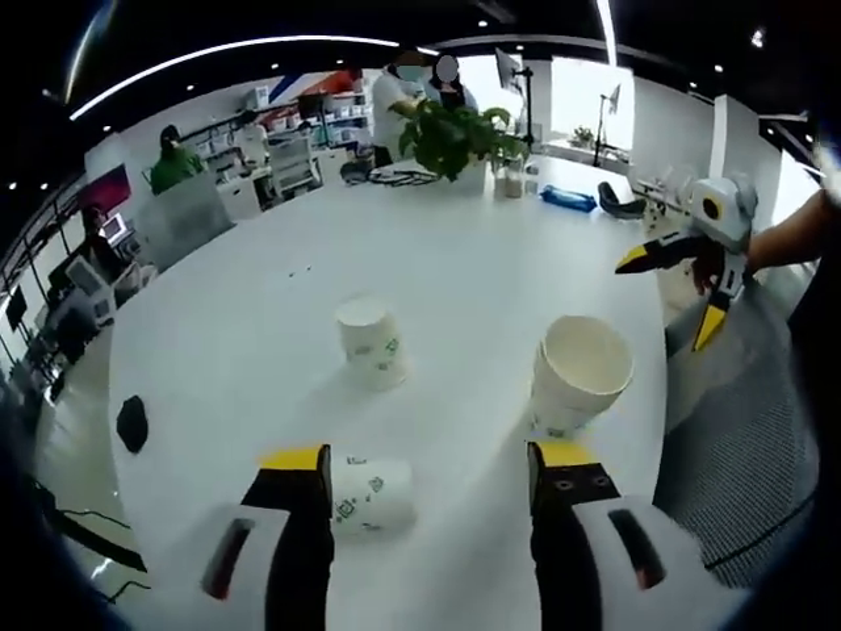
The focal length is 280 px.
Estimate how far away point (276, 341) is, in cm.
34.5
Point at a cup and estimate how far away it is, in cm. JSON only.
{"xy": [372, 342], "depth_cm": 24.6}
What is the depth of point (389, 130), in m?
1.308
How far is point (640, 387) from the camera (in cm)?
25.3
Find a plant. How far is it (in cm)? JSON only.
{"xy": [448, 138], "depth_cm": 63.9}
